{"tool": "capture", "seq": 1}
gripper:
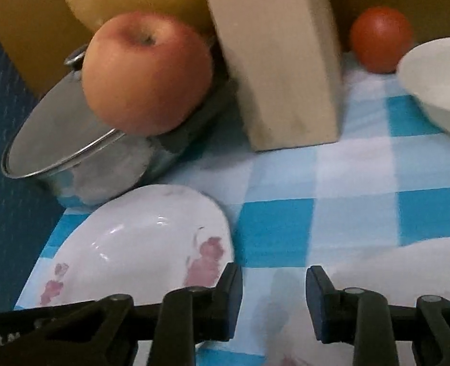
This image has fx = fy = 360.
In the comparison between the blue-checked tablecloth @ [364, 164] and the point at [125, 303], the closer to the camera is the point at [125, 303].
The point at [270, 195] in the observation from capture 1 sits 0.264 m from the camera.
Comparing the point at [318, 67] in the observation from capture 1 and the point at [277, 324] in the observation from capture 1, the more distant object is the point at [318, 67] in the observation from capture 1.
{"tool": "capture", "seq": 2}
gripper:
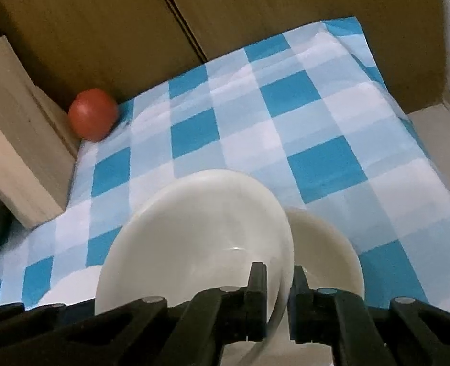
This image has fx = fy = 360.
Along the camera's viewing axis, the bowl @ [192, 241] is 0.195 m out.
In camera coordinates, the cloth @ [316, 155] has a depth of 0.302 m.
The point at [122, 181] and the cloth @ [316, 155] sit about 0.217 m from each other.
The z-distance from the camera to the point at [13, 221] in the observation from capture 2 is 0.455 m.
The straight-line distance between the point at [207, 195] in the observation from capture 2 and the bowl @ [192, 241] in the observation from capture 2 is 0.029 m.
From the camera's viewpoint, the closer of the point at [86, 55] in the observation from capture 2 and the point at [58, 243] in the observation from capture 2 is the point at [58, 243] in the observation from capture 2.
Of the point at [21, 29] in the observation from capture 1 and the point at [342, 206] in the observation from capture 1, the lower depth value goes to the point at [342, 206] in the observation from capture 1.
